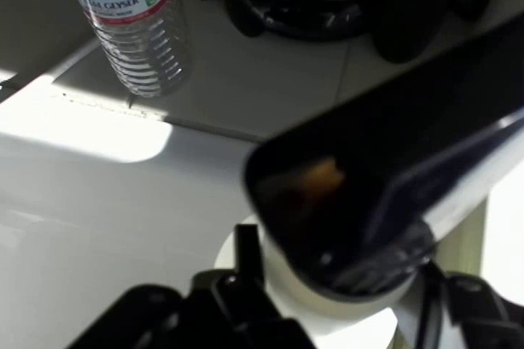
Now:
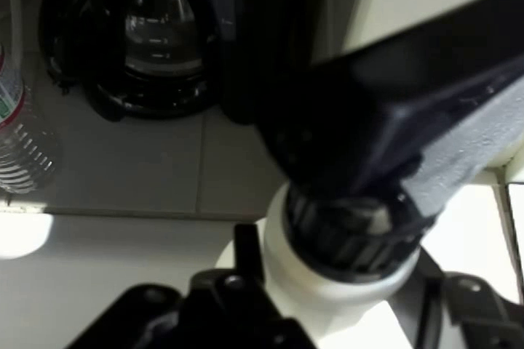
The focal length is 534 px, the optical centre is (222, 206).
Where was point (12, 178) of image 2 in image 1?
[139, 77]
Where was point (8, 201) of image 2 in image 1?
[130, 104]
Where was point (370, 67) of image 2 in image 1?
moved
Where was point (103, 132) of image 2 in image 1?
[238, 47]
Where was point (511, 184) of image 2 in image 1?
out of view
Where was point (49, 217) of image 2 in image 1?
[168, 127]
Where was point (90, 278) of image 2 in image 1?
[198, 198]
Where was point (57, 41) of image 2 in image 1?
out of view
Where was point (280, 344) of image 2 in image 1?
on the gripper
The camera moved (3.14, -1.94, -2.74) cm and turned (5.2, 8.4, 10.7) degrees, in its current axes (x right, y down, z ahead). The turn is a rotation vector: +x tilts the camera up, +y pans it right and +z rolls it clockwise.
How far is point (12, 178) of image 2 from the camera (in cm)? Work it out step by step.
In image 1: (139, 77)
Lens distortion: small
With the camera's turn undone = (139, 77) rotated by (-5.2, -8.4, -10.7) degrees = (40, 149)
Parallax in y = 149 - 178 = -29 px
Pixels from centre = 149 - 206 = -57 px
Depth = (focal length × move down - pixels from centre × move ahead) / parallax = (534 × (-1.94) - (-57) × (-2.74)) / (-29) = (-1035.96 - 156.18) / (-29) = -1192.14 / (-29) = 41.1 cm
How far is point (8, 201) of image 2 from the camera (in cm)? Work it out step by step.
In image 1: (130, 104)
Lens distortion: small
With the camera's turn undone = (130, 104) rotated by (-5.2, -8.4, -10.7) degrees = (35, 177)
Parallax in x = 35 - 8 = 27 px
Pixels from centre = 35 - 222 = -187 px
Depth = (focal length × move right - pixels from centre × move ahead) / parallax = (534 × 3.14 - (-187) × (-2.74)) / 27 = (1676.76 - 512.38) / 27 = 1164.38 / 27 = 43.1 cm
